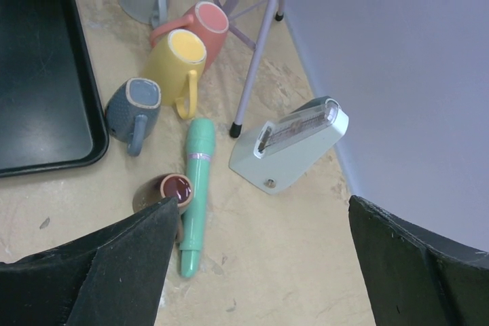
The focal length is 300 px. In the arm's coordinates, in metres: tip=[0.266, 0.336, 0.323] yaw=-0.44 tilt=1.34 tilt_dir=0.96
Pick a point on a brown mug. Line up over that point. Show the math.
Brown mug: at (170, 185)
Where the gripper would land: (124, 277)
Offset right in the picture ≈ 0.013 m
Offset up in the picture ≈ 0.098 m
Picture right, in the arm's axes = (cos(yaw), sin(yaw)) = (cos(-0.44), sin(-0.44)) = (0.905, -0.426)
Picture up, in the arm's axes = (-sin(yaw), cos(yaw)) = (0.426, 0.905)
Move = offset right × picture right + offset up × picture up = 0.013 × (0.905, -0.426) + 0.098 × (0.426, 0.905) = (0.054, 0.083) m
Target = tip + move = (0.266, 0.336) + (0.054, 0.083) = (0.320, 0.419) m
Length of the move = √(0.054² + 0.083²) = 0.099 m
Already lined up (within 0.02 m)? 0.099 ≥ 0.02, so no
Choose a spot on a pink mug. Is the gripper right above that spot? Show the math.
Pink mug: at (205, 20)
Where the gripper would land: (124, 277)
Offset right in the picture ≈ 0.014 m
Offset up in the picture ≈ 0.354 m
Picture right, in the arm's axes = (cos(yaw), sin(yaw)) = (cos(-0.44), sin(-0.44)) = (0.905, -0.426)
Picture up, in the arm's axes = (-sin(yaw), cos(yaw)) = (0.426, 0.905)
Move = offset right × picture right + offset up × picture up = 0.014 × (0.905, -0.426) + 0.354 × (0.426, 0.905) = (0.163, 0.314) m
Target = tip + move = (0.266, 0.336) + (0.163, 0.314) = (0.429, 0.650) m
Length of the move = √(0.163² + 0.314²) = 0.354 m
Lined up (within 0.02 m)? 0.354 ≥ 0.02, so no
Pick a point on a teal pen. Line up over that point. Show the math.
Teal pen: at (201, 142)
Where the gripper would land: (124, 277)
Offset right in the picture ≈ 0.058 m
Offset up in the picture ≈ 0.191 m
Picture right, in the arm's axes = (cos(yaw), sin(yaw)) = (cos(-0.44), sin(-0.44)) = (0.905, -0.426)
Picture up, in the arm's axes = (-sin(yaw), cos(yaw)) = (0.426, 0.905)
Move = offset right × picture right + offset up × picture up = 0.058 × (0.905, -0.426) + 0.191 × (0.426, 0.905) = (0.134, 0.148) m
Target = tip + move = (0.266, 0.336) + (0.134, 0.148) = (0.400, 0.484) m
Length of the move = √(0.134² + 0.148²) = 0.200 m
Already lined up (within 0.02 m)? 0.200 ≥ 0.02, so no
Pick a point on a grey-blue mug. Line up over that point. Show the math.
Grey-blue mug: at (133, 108)
Where the gripper would land: (124, 277)
Offset right in the picture ≈ -0.048 m, after correcting for the viewing angle (in raw pixels, the point is right of the landing spot)
Offset up in the picture ≈ 0.183 m
Picture right, in the arm's axes = (cos(yaw), sin(yaw)) = (cos(-0.44), sin(-0.44)) = (0.905, -0.426)
Picture up, in the arm's axes = (-sin(yaw), cos(yaw)) = (0.426, 0.905)
Move = offset right × picture right + offset up × picture up = -0.048 × (0.905, -0.426) + 0.183 × (0.426, 0.905) = (0.035, 0.186) m
Target = tip + move = (0.266, 0.336) + (0.035, 0.186) = (0.301, 0.522) m
Length of the move = √(0.035² + 0.186²) = 0.189 m
Already lined up (within 0.02 m)? 0.189 ≥ 0.02, so no
